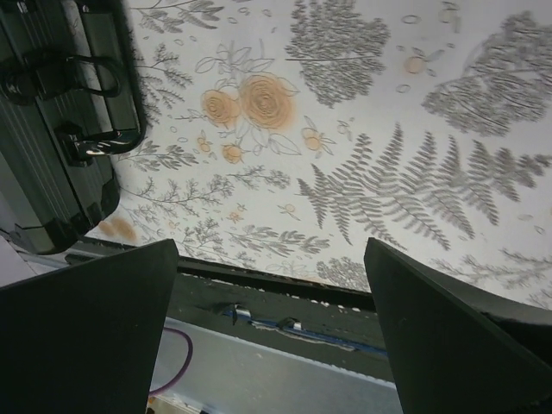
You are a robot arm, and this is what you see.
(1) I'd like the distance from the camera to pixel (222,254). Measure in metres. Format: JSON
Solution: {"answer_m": 0.371}
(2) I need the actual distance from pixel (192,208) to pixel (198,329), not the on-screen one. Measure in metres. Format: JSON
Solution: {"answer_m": 0.253}
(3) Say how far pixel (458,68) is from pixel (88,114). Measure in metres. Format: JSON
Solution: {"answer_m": 0.293}
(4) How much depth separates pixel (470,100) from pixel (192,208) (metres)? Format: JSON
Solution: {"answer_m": 0.164}
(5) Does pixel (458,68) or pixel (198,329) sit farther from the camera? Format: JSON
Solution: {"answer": "pixel (198,329)"}
